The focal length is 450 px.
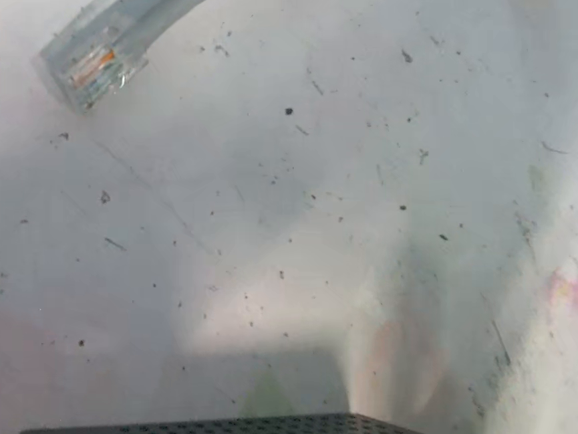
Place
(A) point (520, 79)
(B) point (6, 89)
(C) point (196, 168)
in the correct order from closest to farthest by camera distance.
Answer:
(B) point (6, 89)
(C) point (196, 168)
(A) point (520, 79)

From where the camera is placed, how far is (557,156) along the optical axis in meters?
0.235

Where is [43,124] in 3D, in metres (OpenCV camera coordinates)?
(-0.057, -0.021, 0.097)

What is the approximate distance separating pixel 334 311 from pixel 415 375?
40 mm

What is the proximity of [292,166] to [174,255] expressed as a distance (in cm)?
4.8

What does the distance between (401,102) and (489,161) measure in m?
0.048

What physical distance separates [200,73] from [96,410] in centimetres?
8.8

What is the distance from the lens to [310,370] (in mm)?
141

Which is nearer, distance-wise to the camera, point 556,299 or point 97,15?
point 97,15

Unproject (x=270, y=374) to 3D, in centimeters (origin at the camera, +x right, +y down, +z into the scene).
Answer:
(-0.6, 4.2, 13.1)

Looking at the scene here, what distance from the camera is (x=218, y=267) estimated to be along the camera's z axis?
124mm

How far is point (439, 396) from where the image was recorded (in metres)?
0.175

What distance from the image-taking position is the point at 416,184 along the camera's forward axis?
179 mm

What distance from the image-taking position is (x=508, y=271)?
0.679 feet

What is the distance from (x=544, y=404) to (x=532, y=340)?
2.4 centimetres

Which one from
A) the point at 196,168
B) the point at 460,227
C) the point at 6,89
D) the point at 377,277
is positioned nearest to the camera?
the point at 6,89

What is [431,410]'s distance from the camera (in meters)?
0.172

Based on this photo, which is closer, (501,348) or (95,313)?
(95,313)

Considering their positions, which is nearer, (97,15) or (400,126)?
(97,15)

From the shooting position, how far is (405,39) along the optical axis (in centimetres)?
18.3

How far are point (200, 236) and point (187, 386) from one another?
1.47 inches

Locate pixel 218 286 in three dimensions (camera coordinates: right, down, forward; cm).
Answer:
(-1.9, 1.8, 12.3)

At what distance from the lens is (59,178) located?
0.098m
